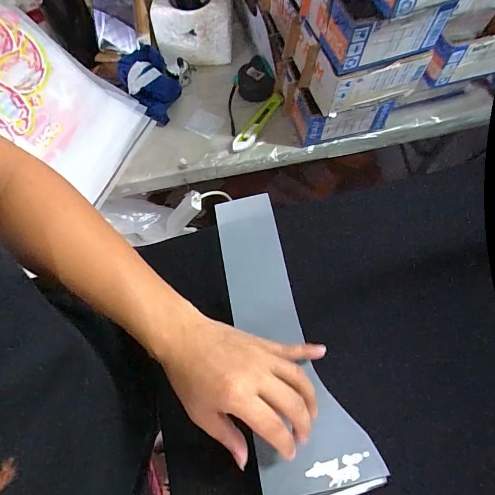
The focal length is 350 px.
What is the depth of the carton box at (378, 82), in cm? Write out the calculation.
Opposite edges: (311, 79), (419, 81)
True size across the line of sight ≈ 16.6 cm
Size in pixels = √((419 − 311)² + (81 − 79)²) = 108 px
Depth = focal length × true size / size in pixels = 350 × 16.6 / 108 = 53.8 cm
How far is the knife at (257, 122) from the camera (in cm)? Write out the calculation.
Opposite edges: (281, 95), (234, 152)
True size across the line of sight ≈ 13.5 cm
Size in pixels = √((281 − 234)² + (152 − 95)²) = 74 px
Depth = focal length × true size / size in pixels = 350 × 13.5 / 74 = 63.9 cm
